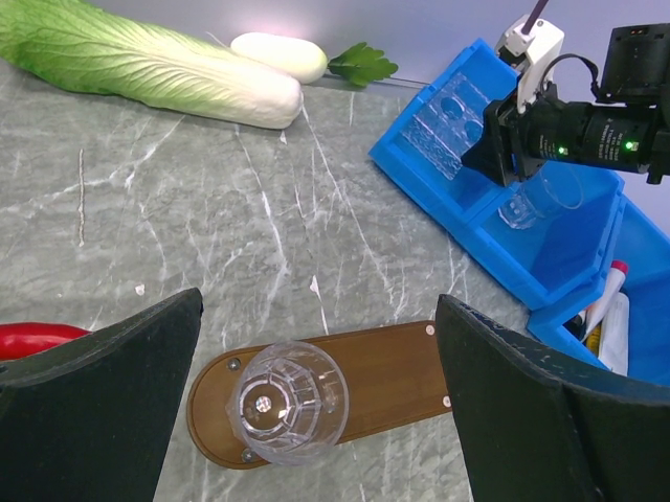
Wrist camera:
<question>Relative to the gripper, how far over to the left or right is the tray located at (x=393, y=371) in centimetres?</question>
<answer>6.7 centimetres to the right, more or less.</answer>
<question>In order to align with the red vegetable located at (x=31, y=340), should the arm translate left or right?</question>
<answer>For the red vegetable located at (x=31, y=340), it's left.</answer>
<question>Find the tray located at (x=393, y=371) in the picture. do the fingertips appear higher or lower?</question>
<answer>The fingertips are higher in the picture.</answer>
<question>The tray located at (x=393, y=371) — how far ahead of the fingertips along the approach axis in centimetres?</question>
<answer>Around 9.6 centimetres to go.</answer>
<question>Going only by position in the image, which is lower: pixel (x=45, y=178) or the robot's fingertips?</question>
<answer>The robot's fingertips are lower in the image.</answer>
